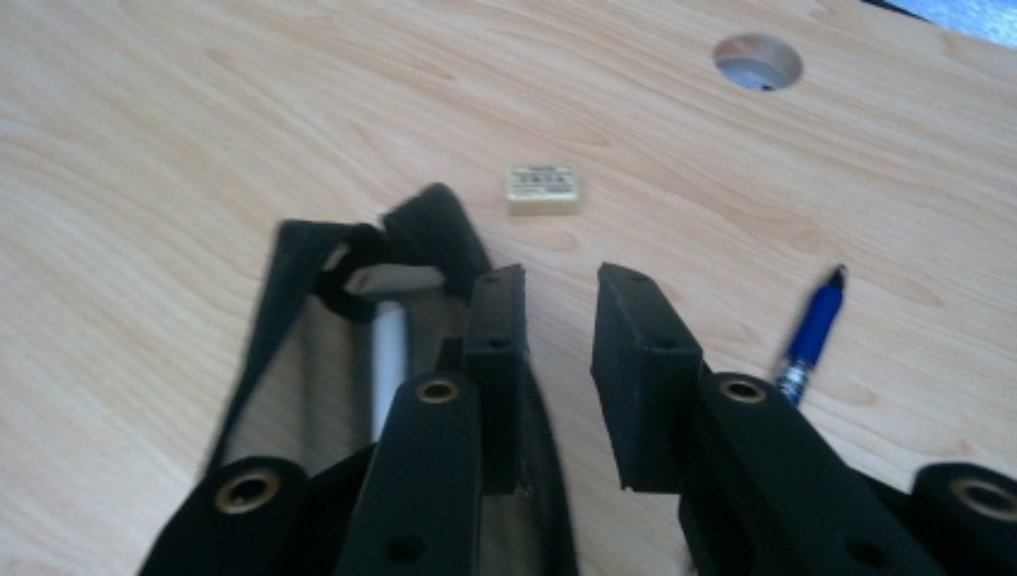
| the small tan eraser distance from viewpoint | 24.1 centimetres. |
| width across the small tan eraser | 2.3 centimetres. |
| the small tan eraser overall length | 3.2 centimetres. |
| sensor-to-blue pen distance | 21.0 centimetres. |
